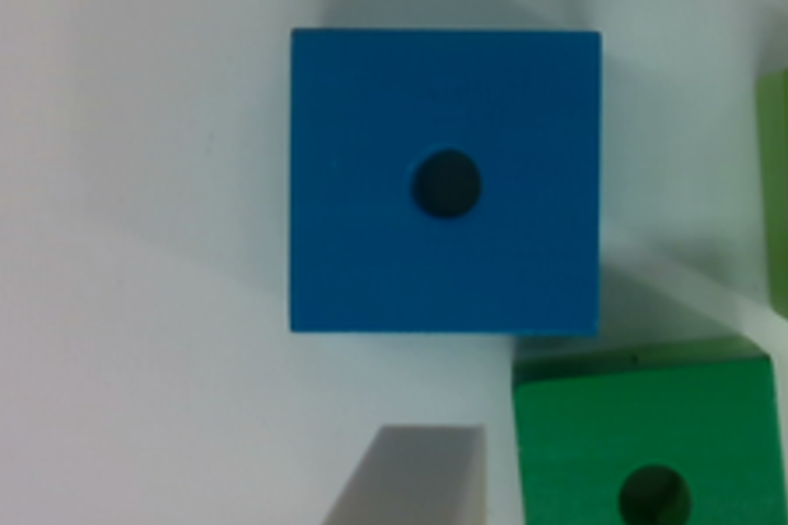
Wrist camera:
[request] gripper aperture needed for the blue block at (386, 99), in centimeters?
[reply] The estimated width of the blue block at (386, 99) is 6.9 centimeters.
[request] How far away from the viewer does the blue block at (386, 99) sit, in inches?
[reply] The camera sees the blue block at (386, 99) at a depth of 9.5 inches.
